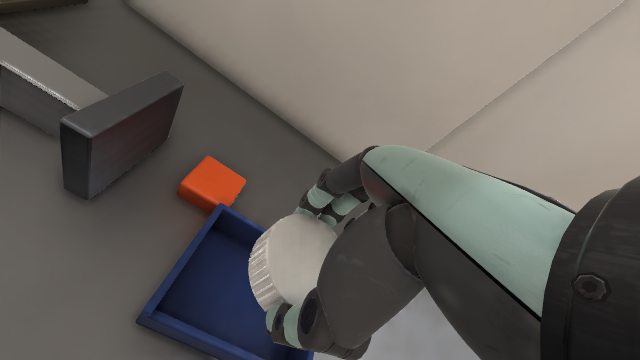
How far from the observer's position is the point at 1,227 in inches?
6.85

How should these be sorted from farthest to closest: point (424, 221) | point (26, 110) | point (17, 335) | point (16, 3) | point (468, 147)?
point (468, 147), point (16, 3), point (26, 110), point (17, 335), point (424, 221)

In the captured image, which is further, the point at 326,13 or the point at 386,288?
the point at 326,13

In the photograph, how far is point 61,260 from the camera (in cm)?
18.2

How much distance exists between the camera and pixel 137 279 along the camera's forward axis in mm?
201

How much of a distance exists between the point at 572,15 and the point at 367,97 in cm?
23.4

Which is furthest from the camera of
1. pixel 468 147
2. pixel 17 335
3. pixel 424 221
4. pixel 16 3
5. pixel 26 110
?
pixel 468 147

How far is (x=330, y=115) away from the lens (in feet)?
1.35

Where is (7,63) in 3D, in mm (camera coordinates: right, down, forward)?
(-225, -84, 186)

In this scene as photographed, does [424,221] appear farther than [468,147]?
No

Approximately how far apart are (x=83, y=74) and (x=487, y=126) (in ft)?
1.78

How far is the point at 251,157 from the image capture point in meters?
0.34

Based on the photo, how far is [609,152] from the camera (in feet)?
1.34

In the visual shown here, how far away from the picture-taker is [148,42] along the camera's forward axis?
353mm

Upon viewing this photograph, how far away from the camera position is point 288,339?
110mm

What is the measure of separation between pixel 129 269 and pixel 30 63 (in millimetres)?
173

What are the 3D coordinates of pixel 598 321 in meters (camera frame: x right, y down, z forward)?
(0.036, 0.018, 0.033)

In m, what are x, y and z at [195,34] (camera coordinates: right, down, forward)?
(-0.181, -0.211, 0.376)

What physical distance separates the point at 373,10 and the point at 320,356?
1.268ft

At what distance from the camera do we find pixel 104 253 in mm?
198

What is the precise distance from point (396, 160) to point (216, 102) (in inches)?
13.24

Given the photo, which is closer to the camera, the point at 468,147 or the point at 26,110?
the point at 26,110

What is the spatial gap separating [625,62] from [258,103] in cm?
50.3
